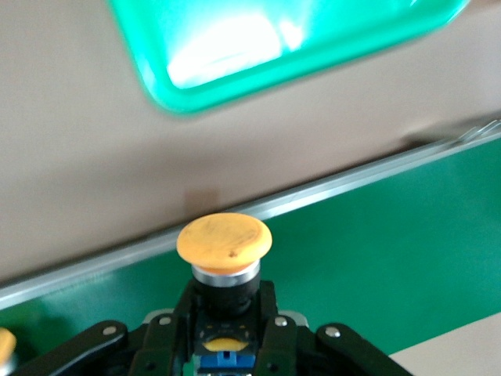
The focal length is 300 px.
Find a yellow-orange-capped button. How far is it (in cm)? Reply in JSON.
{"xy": [221, 243], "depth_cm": 12.6}
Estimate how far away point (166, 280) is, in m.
0.197
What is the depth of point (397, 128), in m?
0.270
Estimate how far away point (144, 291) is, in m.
0.197
